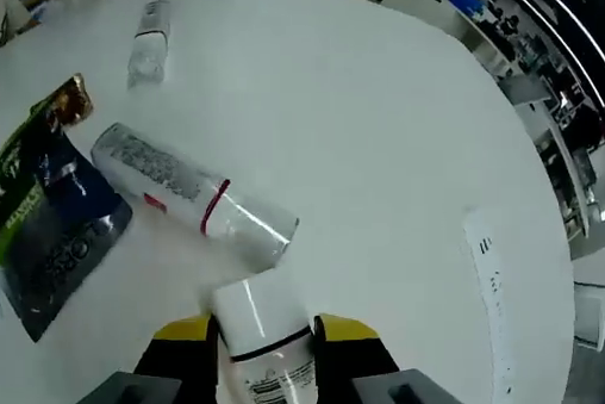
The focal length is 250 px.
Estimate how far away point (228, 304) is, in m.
0.115
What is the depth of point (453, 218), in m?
0.184
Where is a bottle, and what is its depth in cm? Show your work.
Pixel: (189, 193)
Endpoints: (176, 218), (205, 170)
Apparent size = √((205 − 176)² + (218 − 170)²) = 56 px
Physical size ≈ 2.8 cm
Depth = focal length × physical size / apparent size = 250 × 2.8 / 56 = 12.5 cm
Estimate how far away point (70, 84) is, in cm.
15.2
